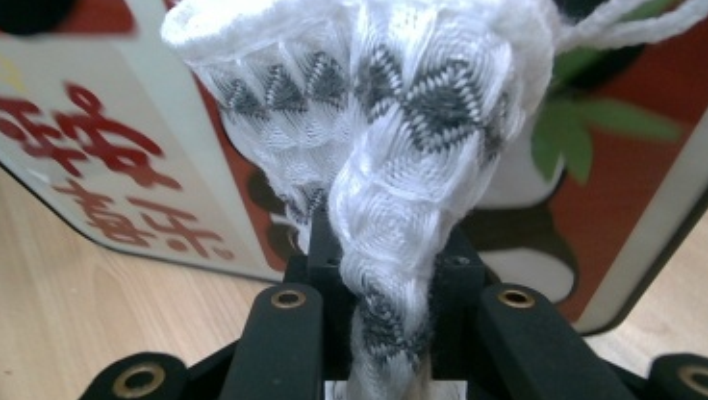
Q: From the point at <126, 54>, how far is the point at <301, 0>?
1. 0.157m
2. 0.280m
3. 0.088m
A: 3.
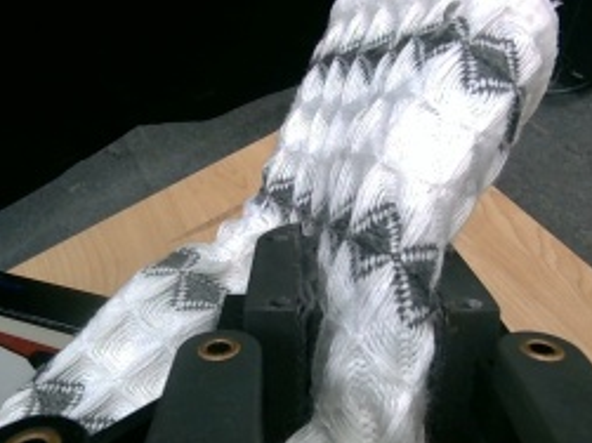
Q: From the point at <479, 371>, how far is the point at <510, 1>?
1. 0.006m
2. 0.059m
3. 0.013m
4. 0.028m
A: 2.
